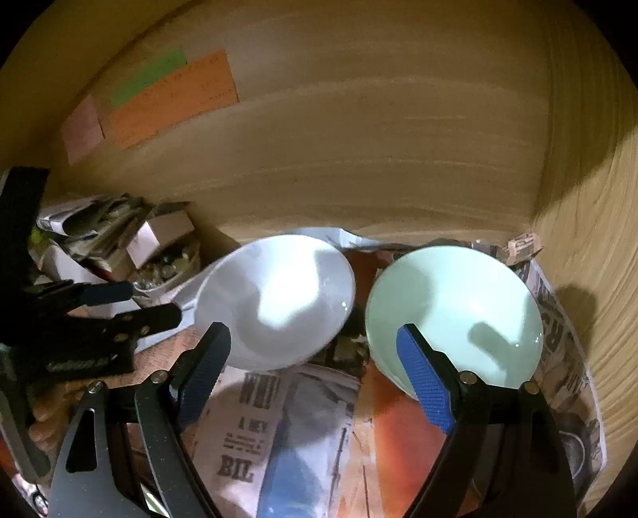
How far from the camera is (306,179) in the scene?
241 millimetres

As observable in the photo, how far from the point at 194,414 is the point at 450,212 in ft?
0.89

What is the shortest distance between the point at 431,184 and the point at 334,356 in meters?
0.19

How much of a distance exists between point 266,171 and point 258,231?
8.1 cm

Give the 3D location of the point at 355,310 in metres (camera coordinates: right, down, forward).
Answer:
(0.041, 0.046, 0.231)

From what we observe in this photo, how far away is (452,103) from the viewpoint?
0.16 m

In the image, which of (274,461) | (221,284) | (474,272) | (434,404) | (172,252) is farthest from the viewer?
(172,252)

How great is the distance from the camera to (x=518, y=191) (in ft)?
0.61

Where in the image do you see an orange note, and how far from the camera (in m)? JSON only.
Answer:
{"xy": [171, 100], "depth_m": 0.192}

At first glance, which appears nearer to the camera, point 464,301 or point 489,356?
point 489,356

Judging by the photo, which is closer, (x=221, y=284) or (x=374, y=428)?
(x=374, y=428)

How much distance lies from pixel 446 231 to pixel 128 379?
0.40m

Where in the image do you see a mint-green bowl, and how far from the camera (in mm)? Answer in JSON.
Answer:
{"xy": [455, 314], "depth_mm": 196}

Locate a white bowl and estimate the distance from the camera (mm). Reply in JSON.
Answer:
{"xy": [274, 302], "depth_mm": 251}

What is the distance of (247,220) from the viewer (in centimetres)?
28.8

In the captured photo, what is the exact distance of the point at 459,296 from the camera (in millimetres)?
195

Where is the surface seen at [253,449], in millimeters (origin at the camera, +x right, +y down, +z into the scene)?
(-46, 142, 143)

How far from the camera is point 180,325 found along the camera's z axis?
0.25m

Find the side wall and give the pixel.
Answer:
(590, 279)

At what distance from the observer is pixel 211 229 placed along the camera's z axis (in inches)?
12.10

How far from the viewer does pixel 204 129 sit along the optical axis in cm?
21.6
